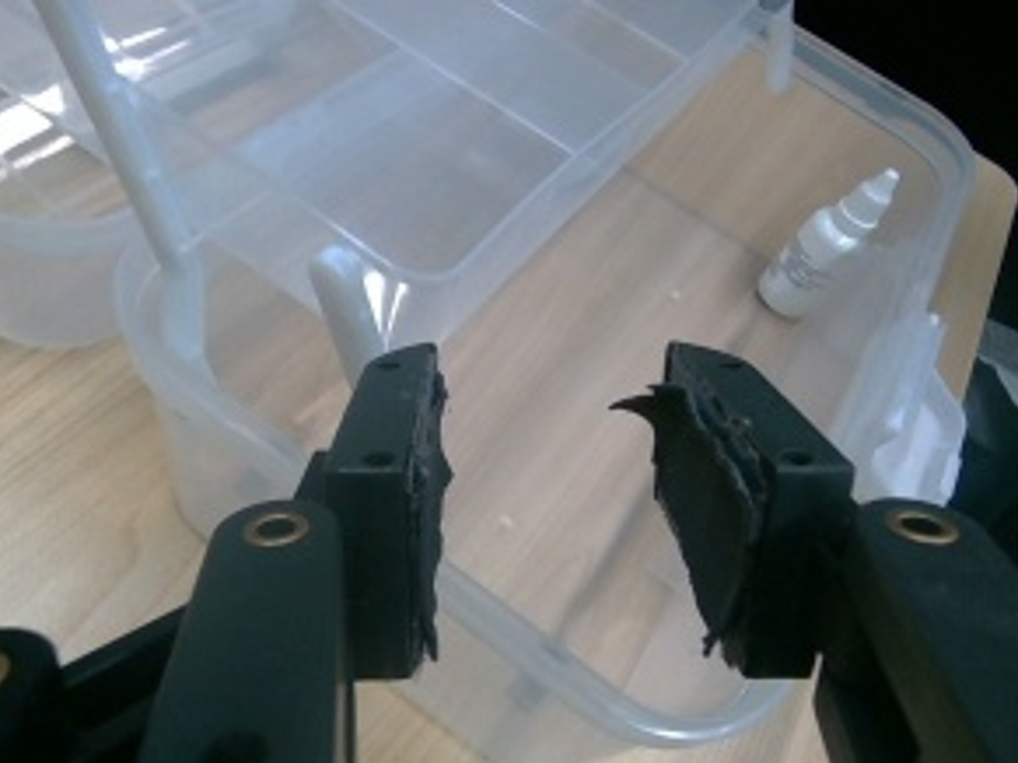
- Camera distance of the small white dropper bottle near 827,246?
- 0.357 metres
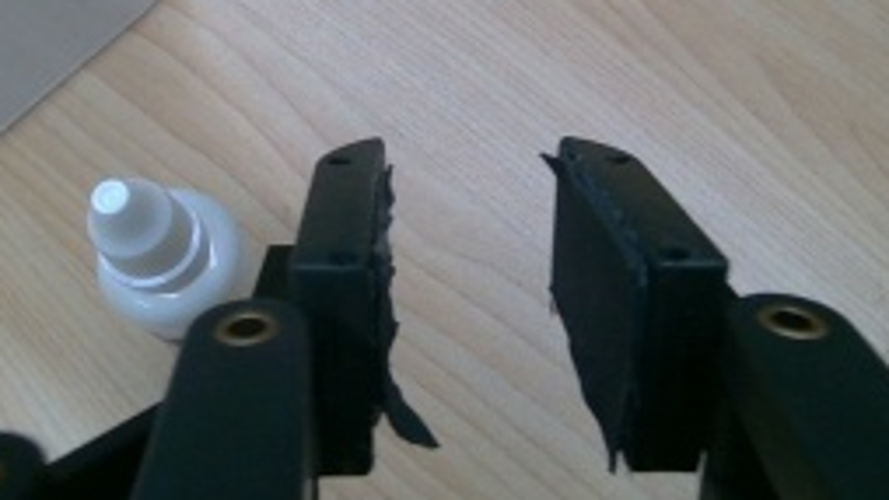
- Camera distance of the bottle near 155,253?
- 0.139 metres
